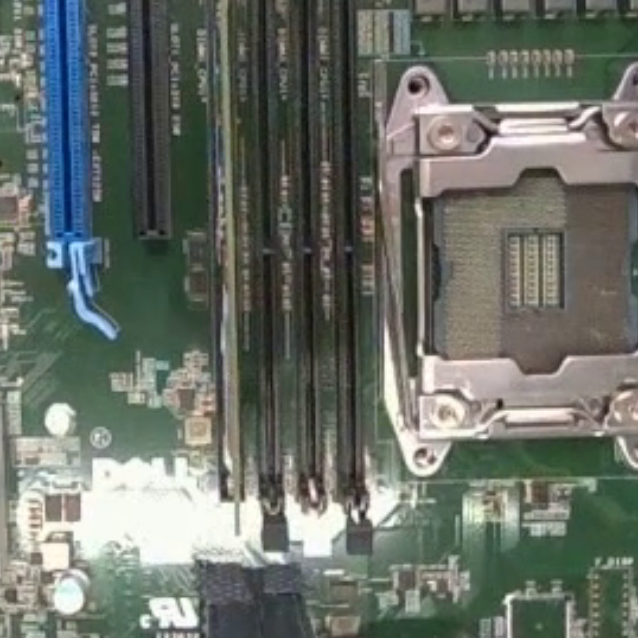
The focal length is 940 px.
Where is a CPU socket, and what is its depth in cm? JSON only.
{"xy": [541, 319], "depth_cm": 23.5}
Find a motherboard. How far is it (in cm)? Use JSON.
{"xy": [304, 124], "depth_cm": 23.6}
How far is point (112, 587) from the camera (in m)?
0.244
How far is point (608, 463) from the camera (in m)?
0.240
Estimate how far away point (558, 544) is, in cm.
24.1
